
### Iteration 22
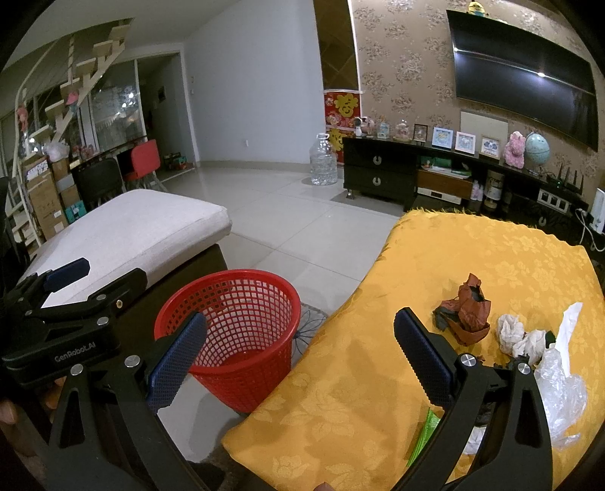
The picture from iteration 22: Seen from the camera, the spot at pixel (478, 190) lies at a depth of 1.16 meters.

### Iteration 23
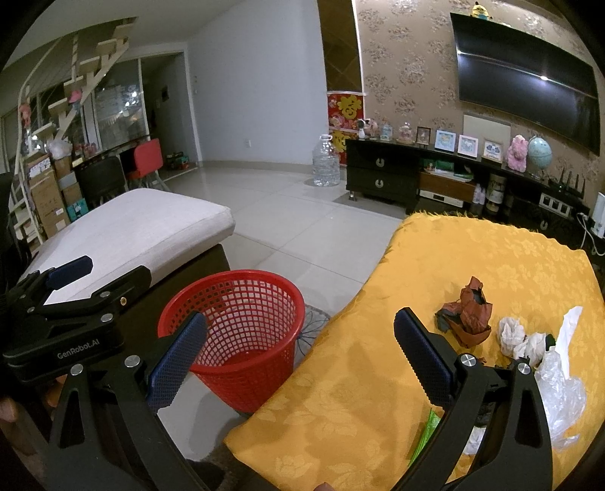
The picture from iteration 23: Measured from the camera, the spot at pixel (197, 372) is 0.21 meters away.
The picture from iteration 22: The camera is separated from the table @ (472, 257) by 0.36 meters.
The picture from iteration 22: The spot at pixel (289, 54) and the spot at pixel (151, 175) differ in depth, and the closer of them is the spot at pixel (289, 54).
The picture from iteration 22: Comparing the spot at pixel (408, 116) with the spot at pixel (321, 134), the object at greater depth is the spot at pixel (321, 134).
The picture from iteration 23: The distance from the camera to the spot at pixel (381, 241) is 1.15 meters.
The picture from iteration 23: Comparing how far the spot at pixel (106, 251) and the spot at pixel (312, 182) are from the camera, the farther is the spot at pixel (312, 182).
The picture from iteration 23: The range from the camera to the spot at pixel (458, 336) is 0.22 meters.
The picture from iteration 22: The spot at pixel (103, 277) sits 0.36 meters from the camera.
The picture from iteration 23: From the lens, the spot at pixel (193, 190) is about 2.33 meters away.
